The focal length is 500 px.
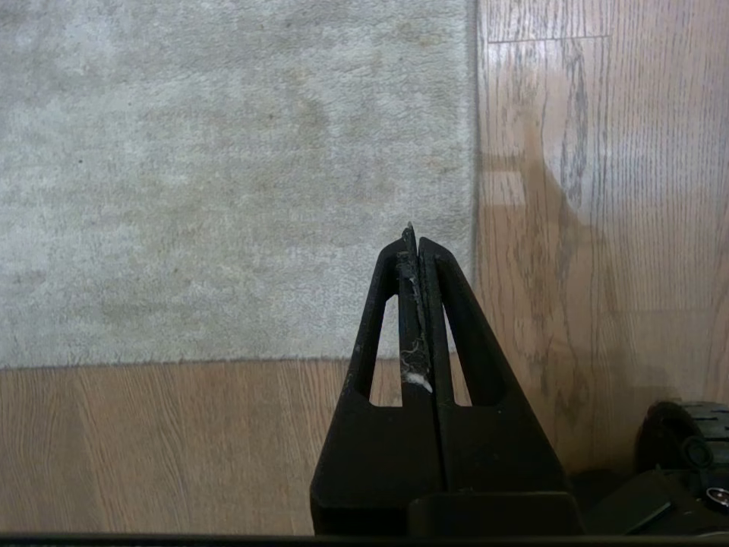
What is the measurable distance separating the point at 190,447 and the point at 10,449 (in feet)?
0.792

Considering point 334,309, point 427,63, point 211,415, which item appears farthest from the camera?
point 211,415

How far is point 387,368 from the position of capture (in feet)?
1.862

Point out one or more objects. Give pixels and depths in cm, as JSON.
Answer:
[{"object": "wheel", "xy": [703, 440], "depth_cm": 45.2}]

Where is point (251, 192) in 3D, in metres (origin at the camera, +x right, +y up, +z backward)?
(-0.126, 0.090, -0.547)

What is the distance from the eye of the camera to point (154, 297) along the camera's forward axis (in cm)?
57.5

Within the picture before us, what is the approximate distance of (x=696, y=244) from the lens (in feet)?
1.778

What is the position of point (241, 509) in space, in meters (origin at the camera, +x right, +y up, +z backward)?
(-0.162, -0.308, -0.631)

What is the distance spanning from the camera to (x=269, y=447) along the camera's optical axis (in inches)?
24.09

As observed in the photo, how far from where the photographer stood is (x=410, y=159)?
0.529m

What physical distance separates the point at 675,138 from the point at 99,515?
2.765 feet

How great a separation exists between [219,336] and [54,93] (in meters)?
0.323

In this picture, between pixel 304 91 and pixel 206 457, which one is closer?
pixel 304 91

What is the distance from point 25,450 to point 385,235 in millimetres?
546

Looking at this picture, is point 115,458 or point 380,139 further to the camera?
point 115,458

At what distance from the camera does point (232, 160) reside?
542 millimetres

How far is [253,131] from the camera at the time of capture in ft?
1.755

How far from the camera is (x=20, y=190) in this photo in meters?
0.559
